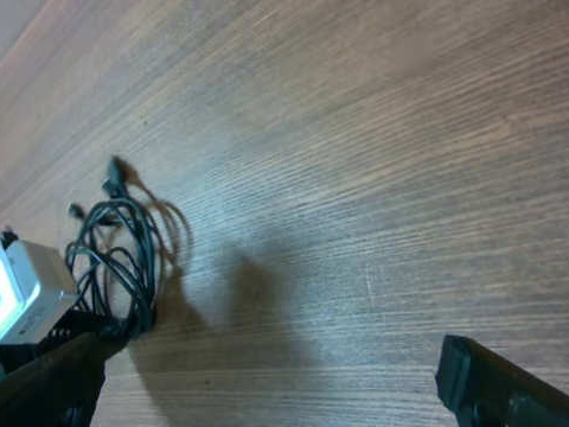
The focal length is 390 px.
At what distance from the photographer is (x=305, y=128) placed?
22.7cm

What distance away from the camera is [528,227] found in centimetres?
15.7

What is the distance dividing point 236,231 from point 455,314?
137 millimetres

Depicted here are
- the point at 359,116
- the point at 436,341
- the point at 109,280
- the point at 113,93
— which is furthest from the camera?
the point at 113,93

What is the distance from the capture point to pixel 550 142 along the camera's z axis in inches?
6.14

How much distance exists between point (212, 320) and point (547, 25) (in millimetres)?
235

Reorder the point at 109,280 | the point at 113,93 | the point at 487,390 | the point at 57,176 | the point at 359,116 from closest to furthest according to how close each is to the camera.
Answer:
the point at 487,390 → the point at 359,116 → the point at 109,280 → the point at 113,93 → the point at 57,176

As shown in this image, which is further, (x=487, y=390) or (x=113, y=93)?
(x=113, y=93)

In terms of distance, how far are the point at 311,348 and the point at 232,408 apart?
0.071 meters

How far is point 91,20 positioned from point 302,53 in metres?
0.300

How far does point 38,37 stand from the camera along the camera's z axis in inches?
19.41

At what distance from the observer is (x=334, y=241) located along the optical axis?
0.207 meters

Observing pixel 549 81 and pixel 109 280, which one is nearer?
pixel 549 81

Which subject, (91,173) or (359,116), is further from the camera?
(91,173)

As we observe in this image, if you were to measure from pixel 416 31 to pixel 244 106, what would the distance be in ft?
0.378

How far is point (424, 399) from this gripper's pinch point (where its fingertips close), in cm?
11.2

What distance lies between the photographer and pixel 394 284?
0.610ft

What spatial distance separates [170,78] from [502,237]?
26.6 cm

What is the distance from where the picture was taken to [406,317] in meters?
0.181

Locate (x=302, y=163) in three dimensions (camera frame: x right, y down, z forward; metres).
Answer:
(0.011, -0.029, 0.225)

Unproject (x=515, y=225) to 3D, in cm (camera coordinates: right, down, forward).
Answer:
(9.5, 0.5, 16.0)

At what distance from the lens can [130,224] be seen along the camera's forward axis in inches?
12.22

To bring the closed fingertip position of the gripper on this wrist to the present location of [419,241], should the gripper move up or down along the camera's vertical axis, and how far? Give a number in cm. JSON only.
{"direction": "up", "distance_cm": 2.2}

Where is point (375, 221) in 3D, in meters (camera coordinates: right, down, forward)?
(0.046, 0.004, 0.195)

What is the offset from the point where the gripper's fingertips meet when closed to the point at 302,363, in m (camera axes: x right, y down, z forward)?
(0.012, 0.047, 0.115)

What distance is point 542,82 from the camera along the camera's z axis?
0.524ft

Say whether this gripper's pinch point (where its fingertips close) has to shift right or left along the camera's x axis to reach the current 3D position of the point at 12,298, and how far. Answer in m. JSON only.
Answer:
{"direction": "left", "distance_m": 0.130}
